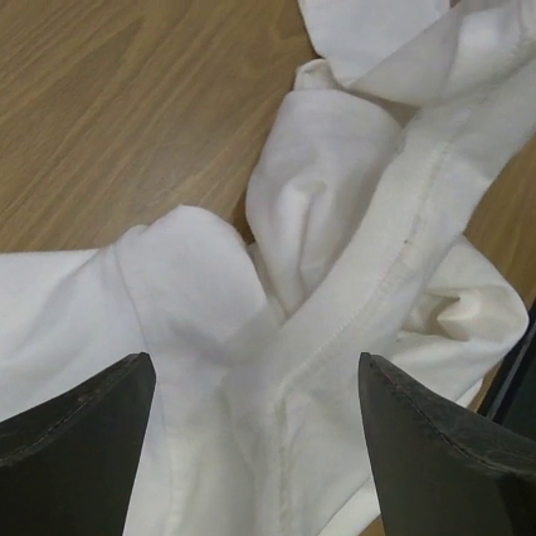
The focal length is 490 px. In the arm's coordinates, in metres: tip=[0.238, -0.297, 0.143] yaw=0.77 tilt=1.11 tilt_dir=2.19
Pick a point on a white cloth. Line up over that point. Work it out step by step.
White cloth: pixel (238, 332)
Where the gripper would land: (201, 380)
Gap right in the image ≈ 0.014 m
Gap up in the image ≈ 0.021 m
Image right, in the arm's axes = (cos(yaw), sin(yaw)) = (cos(0.77), sin(0.77)) = (0.718, 0.696)
Image up, in the arm's axes = (-sin(yaw), cos(yaw)) = (-0.696, 0.718)
Move = gap right × image right + gap up × image up = 0.014 × (0.718, 0.696) + 0.021 × (-0.696, 0.718) = (-0.005, 0.025) m
Target = tip + move = (0.238, -0.297) + (-0.005, 0.025) = (0.233, -0.272) m
Length of the move = √((-0.005)² + 0.025²) = 0.025 m
Lined up already (within 0.02 m)? 0.025 ≥ 0.02, so no
